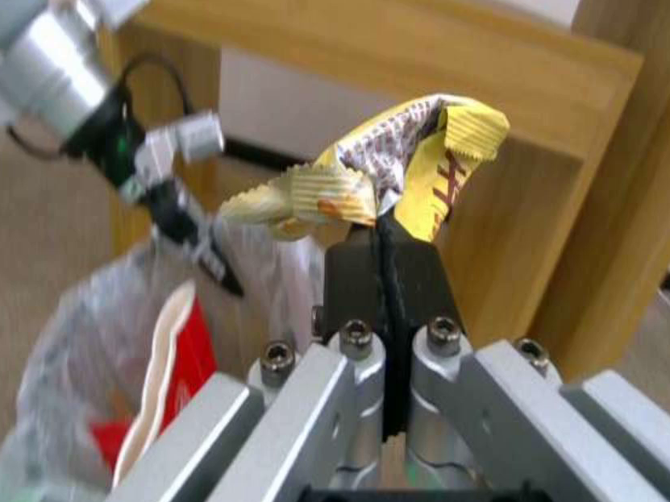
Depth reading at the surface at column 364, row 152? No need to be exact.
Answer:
139 millimeters
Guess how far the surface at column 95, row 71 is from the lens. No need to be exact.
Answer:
308 millimeters
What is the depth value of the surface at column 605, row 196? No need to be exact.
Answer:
535 millimeters
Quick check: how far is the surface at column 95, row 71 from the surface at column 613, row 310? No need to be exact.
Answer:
603 millimeters
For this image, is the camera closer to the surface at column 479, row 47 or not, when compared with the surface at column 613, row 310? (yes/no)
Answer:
yes
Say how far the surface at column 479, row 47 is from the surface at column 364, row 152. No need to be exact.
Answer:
300 millimeters
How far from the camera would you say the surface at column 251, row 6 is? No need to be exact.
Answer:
373 millimeters
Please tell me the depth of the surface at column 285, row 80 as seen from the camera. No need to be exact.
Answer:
1105 millimeters
